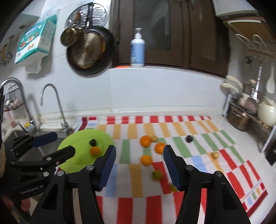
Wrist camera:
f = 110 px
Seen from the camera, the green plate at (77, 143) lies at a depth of 35.4 centimeters.
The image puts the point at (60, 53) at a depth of 32.0 centimeters.
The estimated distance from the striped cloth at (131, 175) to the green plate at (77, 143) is 24.3 centimeters.
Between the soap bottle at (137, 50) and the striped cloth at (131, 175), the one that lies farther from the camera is the soap bottle.
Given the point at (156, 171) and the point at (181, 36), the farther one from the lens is the point at (181, 36).
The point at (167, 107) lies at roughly 52.8 centimeters from the camera.
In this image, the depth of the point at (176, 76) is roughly 45.1 centimeters.
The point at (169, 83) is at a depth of 46.7 centimeters.
